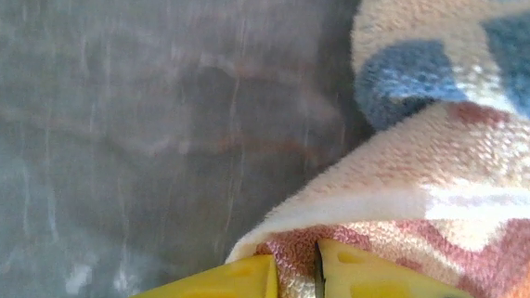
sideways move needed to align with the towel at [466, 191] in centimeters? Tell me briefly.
Roughly 3.2 cm to the right for the towel.
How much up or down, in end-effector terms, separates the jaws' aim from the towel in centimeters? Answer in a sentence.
Moving 3.2 cm up aligns it.
